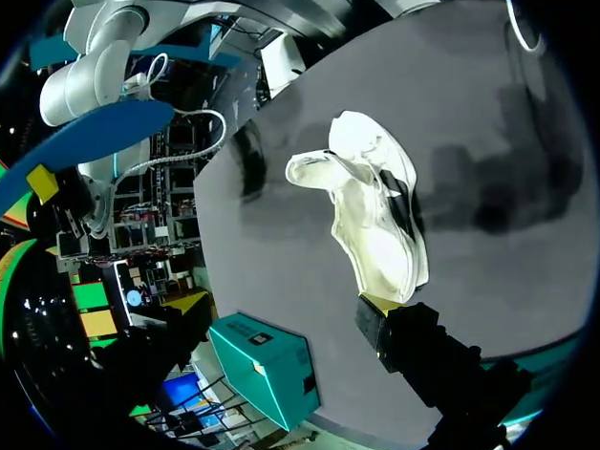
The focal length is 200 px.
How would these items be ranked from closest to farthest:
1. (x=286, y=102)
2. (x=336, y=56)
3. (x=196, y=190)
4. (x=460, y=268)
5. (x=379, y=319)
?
(x=379, y=319)
(x=460, y=268)
(x=336, y=56)
(x=286, y=102)
(x=196, y=190)

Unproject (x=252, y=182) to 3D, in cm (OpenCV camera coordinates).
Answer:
(-12.9, -11.7, 53.4)

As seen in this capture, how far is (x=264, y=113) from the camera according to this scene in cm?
46.8

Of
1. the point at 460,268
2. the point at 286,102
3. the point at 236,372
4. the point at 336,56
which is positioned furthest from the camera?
the point at 236,372

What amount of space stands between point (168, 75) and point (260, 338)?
468.6cm

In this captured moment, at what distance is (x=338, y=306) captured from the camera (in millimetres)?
379

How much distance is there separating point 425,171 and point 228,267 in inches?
26.67

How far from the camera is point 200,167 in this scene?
235.2 centimetres

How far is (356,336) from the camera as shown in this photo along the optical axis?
13.91 inches

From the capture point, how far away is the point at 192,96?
9.975ft

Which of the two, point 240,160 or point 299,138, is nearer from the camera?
point 299,138

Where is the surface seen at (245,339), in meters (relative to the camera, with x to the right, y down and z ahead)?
(-0.150, 0.319, 0.483)

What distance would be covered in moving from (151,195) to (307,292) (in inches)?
92.38

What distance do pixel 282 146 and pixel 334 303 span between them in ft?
1.181

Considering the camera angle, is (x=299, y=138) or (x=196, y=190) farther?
(x=196, y=190)

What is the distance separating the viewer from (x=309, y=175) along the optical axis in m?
0.210

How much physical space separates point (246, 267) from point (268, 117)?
1.457 feet

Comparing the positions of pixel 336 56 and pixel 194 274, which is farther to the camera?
pixel 194 274

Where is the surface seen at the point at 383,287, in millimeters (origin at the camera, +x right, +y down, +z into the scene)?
(105, 77, 229)

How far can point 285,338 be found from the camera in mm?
469

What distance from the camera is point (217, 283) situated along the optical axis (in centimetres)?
81.5

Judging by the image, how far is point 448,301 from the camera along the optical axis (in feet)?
0.754

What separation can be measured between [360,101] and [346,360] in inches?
20.65
